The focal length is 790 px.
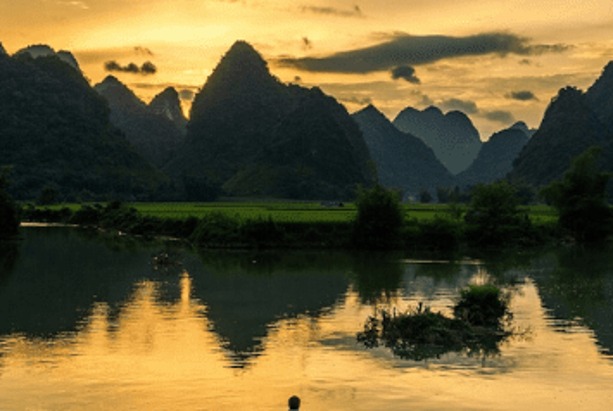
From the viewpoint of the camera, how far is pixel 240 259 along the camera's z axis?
6130cm

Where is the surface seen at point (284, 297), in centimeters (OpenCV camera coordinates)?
(-111, 465, 3947)

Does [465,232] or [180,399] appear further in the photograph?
[465,232]

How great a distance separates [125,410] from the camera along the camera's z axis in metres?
18.3

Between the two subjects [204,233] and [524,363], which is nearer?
[524,363]

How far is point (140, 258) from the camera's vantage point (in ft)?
208

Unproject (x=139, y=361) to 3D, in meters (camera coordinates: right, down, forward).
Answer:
(-5.09, 4.79, 24.14)

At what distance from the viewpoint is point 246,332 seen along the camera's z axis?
96.4 feet

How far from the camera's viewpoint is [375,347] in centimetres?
2623

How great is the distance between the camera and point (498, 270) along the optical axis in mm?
55512

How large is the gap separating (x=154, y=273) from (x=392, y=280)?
15338 millimetres

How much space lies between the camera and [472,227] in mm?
76375

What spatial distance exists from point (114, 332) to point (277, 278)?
19369mm

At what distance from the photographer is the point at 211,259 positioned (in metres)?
61.5

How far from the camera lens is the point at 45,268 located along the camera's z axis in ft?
179

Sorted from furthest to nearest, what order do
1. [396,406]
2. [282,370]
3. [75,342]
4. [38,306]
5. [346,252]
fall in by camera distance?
[346,252], [38,306], [75,342], [282,370], [396,406]

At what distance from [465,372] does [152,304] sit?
18.9m

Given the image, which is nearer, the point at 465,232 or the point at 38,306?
the point at 38,306

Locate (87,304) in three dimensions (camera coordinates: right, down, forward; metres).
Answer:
(-10.21, 4.68, 37.25)

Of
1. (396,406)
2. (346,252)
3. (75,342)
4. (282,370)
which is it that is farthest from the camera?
(346,252)

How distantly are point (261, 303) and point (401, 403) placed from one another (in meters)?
19.4

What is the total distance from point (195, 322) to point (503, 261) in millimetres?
36610

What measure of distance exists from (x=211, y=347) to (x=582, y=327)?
1481 cm
